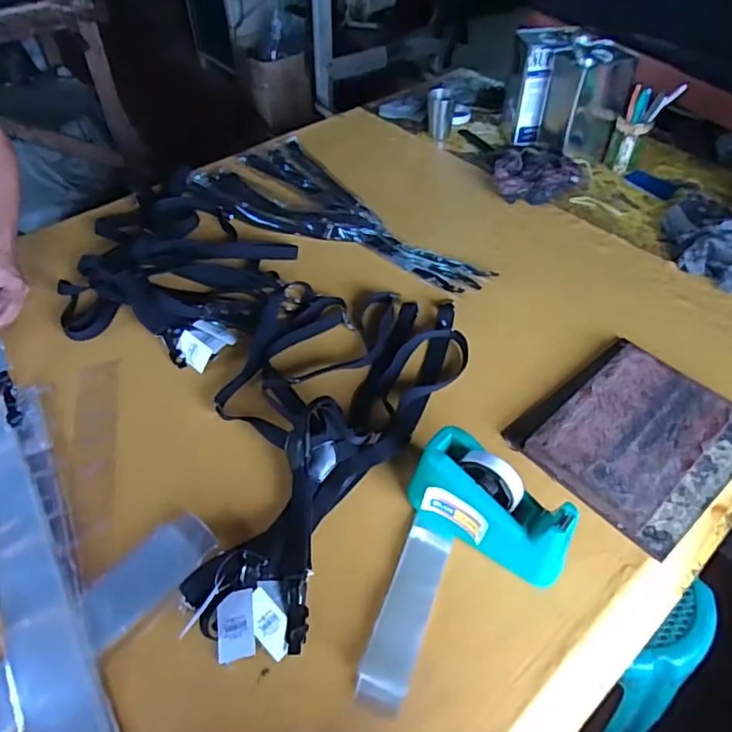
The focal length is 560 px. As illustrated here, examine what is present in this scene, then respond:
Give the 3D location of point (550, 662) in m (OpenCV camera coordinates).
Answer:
(0.202, 0.323, 0.615)

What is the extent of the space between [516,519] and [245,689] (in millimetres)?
351

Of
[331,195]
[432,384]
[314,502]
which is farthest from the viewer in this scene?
[331,195]

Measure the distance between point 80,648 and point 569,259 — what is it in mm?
973

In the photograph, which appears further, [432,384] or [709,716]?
[709,716]

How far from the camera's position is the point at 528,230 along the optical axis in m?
1.128

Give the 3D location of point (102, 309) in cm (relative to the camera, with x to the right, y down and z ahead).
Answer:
(-45.1, -9.7, 96.3)

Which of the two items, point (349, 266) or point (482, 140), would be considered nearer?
point (349, 266)

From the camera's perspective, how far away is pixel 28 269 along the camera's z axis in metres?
0.983

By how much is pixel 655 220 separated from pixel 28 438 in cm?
117.9

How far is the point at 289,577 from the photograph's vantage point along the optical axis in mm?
660

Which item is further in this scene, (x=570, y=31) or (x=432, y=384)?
(x=570, y=31)

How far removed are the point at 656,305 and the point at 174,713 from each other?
944mm

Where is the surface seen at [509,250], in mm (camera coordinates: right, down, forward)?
(272, -219, 1071)

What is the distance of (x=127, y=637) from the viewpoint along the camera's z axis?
2.065ft

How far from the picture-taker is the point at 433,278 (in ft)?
3.363

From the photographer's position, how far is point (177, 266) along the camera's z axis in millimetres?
1037

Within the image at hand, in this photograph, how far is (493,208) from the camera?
117.6 cm

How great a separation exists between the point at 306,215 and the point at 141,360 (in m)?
0.442

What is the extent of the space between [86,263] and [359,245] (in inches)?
18.90

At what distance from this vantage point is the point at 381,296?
985mm

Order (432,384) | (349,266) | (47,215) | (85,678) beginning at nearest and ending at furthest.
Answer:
(85,678) → (432,384) → (349,266) → (47,215)

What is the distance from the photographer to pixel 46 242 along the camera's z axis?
3.525 feet
